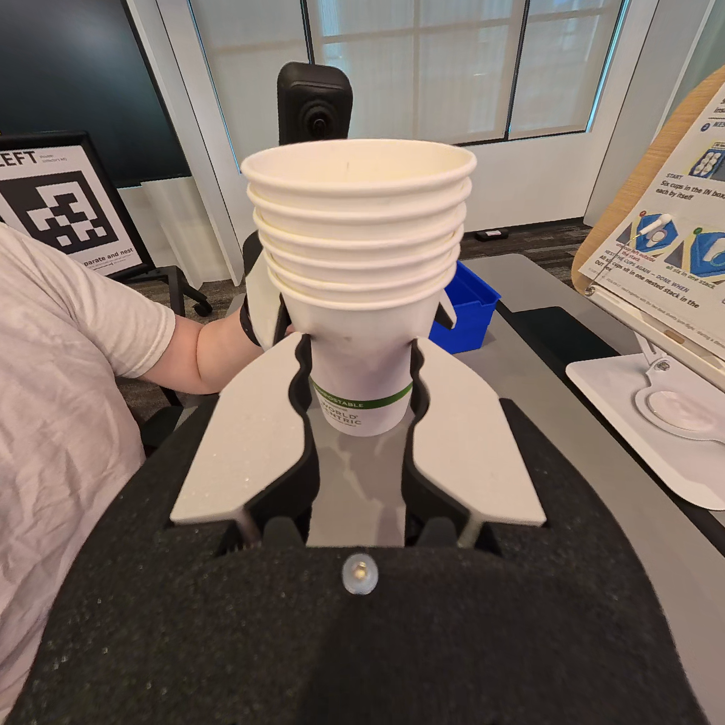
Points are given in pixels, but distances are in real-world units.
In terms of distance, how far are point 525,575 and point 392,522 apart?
0.990ft

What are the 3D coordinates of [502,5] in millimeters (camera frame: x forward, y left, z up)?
(2092, -962, 2453)

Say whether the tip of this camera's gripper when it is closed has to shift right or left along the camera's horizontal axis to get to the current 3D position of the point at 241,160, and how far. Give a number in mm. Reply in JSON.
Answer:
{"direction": "left", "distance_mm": 979}

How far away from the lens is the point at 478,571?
1.93 inches

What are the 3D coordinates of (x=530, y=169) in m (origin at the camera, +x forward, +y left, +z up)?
(2.702, -1.491, 1.712)

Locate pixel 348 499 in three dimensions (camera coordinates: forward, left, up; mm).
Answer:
(343, 16, -154)

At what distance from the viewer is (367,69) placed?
221.4 centimetres

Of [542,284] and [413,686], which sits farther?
[542,284]

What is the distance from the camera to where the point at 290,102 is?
180 mm

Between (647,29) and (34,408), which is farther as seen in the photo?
(647,29)

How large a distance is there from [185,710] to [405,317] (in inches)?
4.43

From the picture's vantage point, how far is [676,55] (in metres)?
2.076

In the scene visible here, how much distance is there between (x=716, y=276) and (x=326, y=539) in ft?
1.442

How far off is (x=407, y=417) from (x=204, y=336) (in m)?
0.310

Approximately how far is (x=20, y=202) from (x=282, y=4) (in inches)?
96.06

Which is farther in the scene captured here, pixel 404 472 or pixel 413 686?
pixel 404 472

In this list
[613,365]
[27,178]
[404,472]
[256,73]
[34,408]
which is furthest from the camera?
[256,73]

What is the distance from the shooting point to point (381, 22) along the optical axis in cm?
208.0

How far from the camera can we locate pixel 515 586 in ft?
0.156

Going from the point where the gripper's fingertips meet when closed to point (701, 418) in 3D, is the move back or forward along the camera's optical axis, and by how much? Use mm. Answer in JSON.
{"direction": "forward", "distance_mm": 221}

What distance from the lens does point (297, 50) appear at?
2.124m

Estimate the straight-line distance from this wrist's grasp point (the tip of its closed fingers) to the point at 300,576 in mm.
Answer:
105

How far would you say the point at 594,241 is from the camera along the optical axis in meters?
0.389

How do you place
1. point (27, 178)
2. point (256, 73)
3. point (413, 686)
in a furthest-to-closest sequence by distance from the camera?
point (256, 73)
point (27, 178)
point (413, 686)

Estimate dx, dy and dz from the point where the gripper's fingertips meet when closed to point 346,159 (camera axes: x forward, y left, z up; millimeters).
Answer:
(1, 7, 86)

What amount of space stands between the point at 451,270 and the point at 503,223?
3.404 metres

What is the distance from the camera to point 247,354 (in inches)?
15.75
